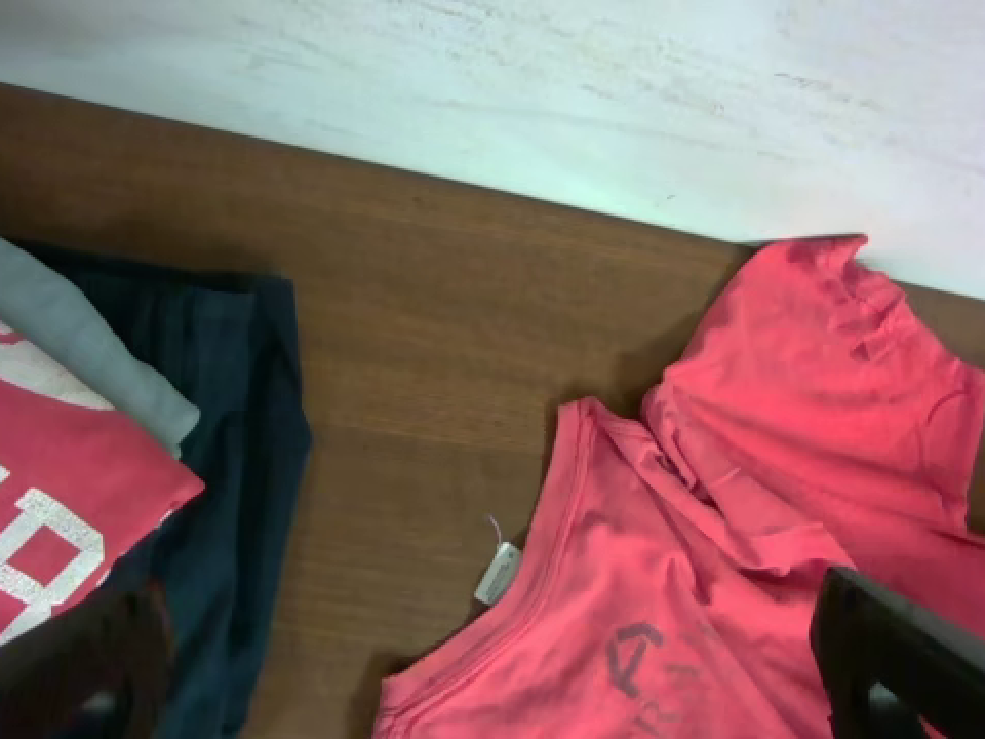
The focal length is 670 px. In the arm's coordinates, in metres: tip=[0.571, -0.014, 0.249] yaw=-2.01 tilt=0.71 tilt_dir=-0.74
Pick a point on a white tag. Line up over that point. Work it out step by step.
White tag: pixel (501, 571)
Going straight down, the gripper lands at: (371, 543)
Offset right in the image ≈ 0.067 m
Offset up in the image ≈ -0.014 m
Image right, in the arm's axes = (cos(yaw), sin(yaw)) = (cos(-2.01), sin(-2.01)) = (-0.425, -0.905)
Image up, in the arm's axes = (-sin(yaw), cos(yaw)) = (0.905, -0.425)
Move = offset right × image right + offset up × image up = 0.067 × (-0.425, -0.905) + (-0.014) × (0.905, -0.425) = (-0.041, -0.055) m
Target = tip + move = (0.571, -0.014) + (-0.041, -0.055) = (0.530, -0.069) m
Length of the move = √((-0.041)² + (-0.055)²) = 0.069 m
Lined up already (within 0.02 m)? 0.069 ≥ 0.02, so no
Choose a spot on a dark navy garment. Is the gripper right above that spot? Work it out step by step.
Dark navy garment: pixel (204, 325)
Going straight down, the gripper lands at: (371, 543)
Offset right in the image ≈ -0.079 m
Offset up in the image ≈ 0.093 m
Image right, in the arm's axes = (cos(yaw), sin(yaw)) = (cos(-2.01), sin(-2.01)) = (-0.425, -0.905)
Image up, in the arm's axes = (-sin(yaw), cos(yaw)) = (0.905, -0.425)
Move = offset right × image right + offset up × image up = -0.079 × (-0.425, -0.905) + 0.093 × (0.905, -0.425) = (0.118, 0.032) m
Target = tip + move = (0.571, -0.014) + (0.118, 0.032) = (0.689, 0.018) m
Length of the move = √(0.118² + 0.032²) = 0.122 m
Lined up (within 0.02 m)? 0.122 ≥ 0.02, so no
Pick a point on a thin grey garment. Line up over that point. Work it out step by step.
Thin grey garment: pixel (17, 288)
Going straight down, the gripper lands at: (371, 543)
Offset right in the image ≈ -0.139 m
Offset up in the image ≈ 0.095 m
Image right, in the arm's axes = (cos(yaw), sin(yaw)) = (cos(-2.01), sin(-2.01)) = (-0.425, -0.905)
Image up, in the arm's axes = (-sin(yaw), cos(yaw)) = (0.905, -0.425)
Move = offset right × image right + offset up × image up = -0.139 × (-0.425, -0.905) + 0.095 × (0.905, -0.425) = (0.145, 0.085) m
Target = tip + move = (0.571, -0.014) + (0.145, 0.085) = (0.716, 0.071) m
Length of the move = √(0.145² + 0.085²) = 0.168 m
Lined up already (within 0.02 m)? 0.168 ≥ 0.02, so no
